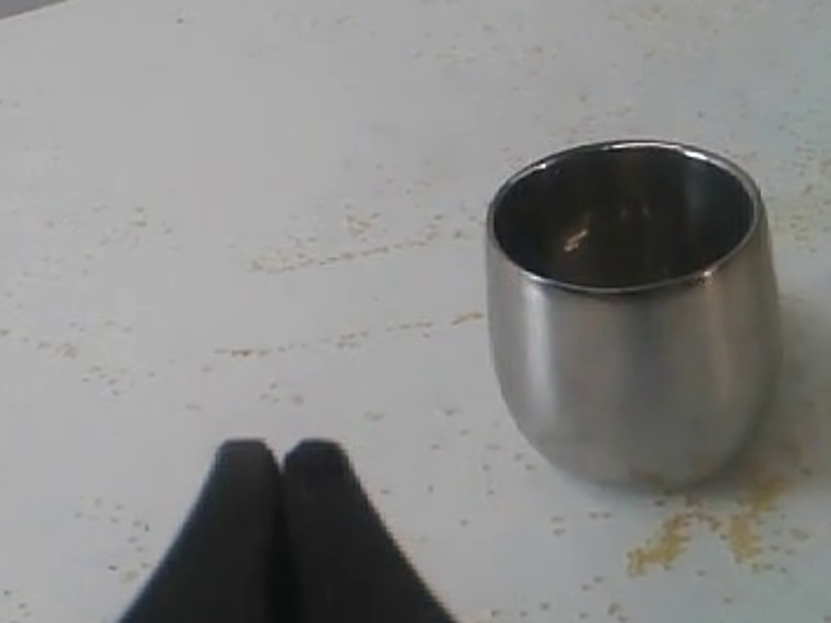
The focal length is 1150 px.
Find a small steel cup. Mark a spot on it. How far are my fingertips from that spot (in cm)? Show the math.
Where the fingertips would meet: at (280, 525), depth ≈ 12.0 cm
Small steel cup: at (628, 247), depth ≈ 32.4 cm
Ahead = object depth − fingertip depth = 32.4 − 12.0 = 20.4 cm
Right of the fingertips ≈ 10.1 cm
Down from the fingertips ≈ -2.4 cm
Total distance = √(ahead² + right² + down²) = √(20.4² + 10.1² + (-2.4)²) = 22.9 cm
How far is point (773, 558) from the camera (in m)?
0.288
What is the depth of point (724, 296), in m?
0.274
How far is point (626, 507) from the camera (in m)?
0.310
